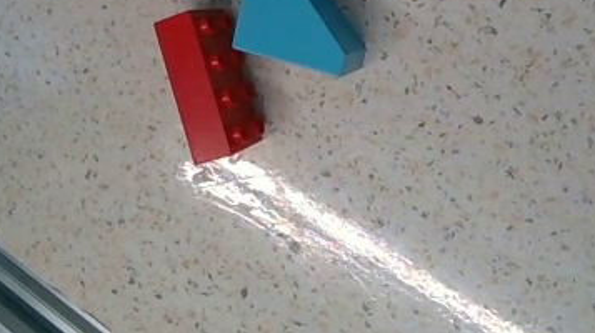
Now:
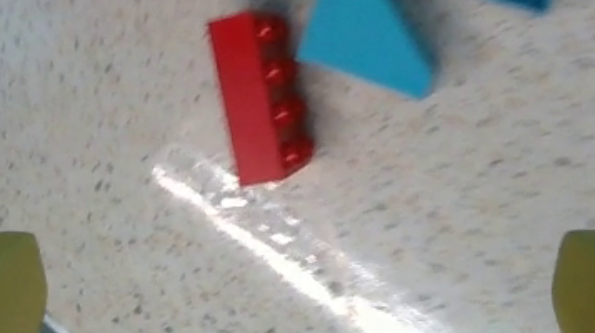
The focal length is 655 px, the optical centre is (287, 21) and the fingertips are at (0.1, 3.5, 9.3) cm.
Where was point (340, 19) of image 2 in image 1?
[266, 11]
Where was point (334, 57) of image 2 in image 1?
[264, 45]
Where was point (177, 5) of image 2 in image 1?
[138, 10]
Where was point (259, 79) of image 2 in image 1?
[203, 70]
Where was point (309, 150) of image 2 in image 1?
[260, 128]
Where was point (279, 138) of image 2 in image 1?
[224, 120]
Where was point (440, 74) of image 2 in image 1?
[365, 51]
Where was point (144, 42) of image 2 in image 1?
[113, 45]
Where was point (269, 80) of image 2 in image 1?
[211, 70]
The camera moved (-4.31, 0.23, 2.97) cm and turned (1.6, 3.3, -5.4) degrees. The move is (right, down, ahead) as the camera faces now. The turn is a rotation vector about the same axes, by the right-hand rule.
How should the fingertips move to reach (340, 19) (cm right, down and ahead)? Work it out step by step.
Same point in image 1: (266, 11)
Lens distortion: small
Without the rotation = (266, 11) rotated by (-1.6, -3.3, 5.4) degrees = (228, 26)
Disparity in x = 228 - 340 = -112 px
Pixels from centre = 228 - 287 = -59 px
Depth = (focal length * move right - pixels from centre * move ahead) / disparity = (655 * (-4.31) - (-59) * 2.97) / (-112) = (-2823.05 - (-175.23)) / (-112) = -2647.82 / (-112) = 23.6 cm
Right of the camera = (x - centre x) * depth / focal length = (340 - 287) * 23.6 / 655 = 1.9 cm
Down from the camera = (y - centre y) * depth / focal length = (19 - 21) * 23.6 / 655 = -0.1 cm
From the fingertips = (right, down, depth) - fingertips = (1.9, -0.1, 23.6) - (0.1, 3.5, 9.3) = (1.8, -3.6, 14.3) cm
Would closing now pinch that exact spot? no
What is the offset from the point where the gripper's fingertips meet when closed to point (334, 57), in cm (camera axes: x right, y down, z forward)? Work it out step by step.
Same point in image 1: (264, 45)
Lens distortion: small
Without the rotation = (264, 45) rotated by (-1.6, -3.3, 5.4) degrees = (223, 59)
Disparity in x = 223 - 334 = -111 px
Pixels from centre = 223 - 287 = -64 px
Depth = (focal length * move right - pixels from centre * move ahead) / disparity = (655 * (-4.31) - (-64) * 2.97) / (-111) = (-2823.05 - (-190.08)) / (-111) = -2632.97 / (-111) = 23.7 cm
Right of the camera = (x - centre x) * depth / focal length = (334 - 287) * 23.7 / 655 = 1.7 cm
Down from the camera = (y - centre y) * depth / focal length = (57 - 21) * 23.7 / 655 = 1.3 cm
From the fingertips = (right, down, depth) - fingertips = (1.7, 1.3, 23.7) - (0.1, 3.5, 9.3) = (1.6, -2.2, 14.4) cm
Would closing now pinch that exact spot? no
